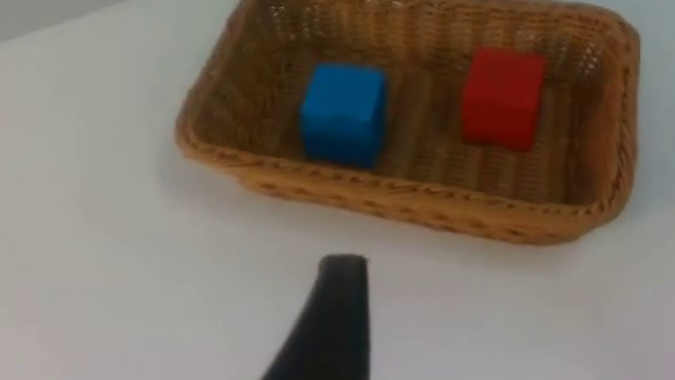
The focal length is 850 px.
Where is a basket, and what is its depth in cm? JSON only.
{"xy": [412, 208], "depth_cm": 56.3}
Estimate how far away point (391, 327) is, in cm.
52.7
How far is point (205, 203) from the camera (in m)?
0.604
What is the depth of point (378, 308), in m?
0.537
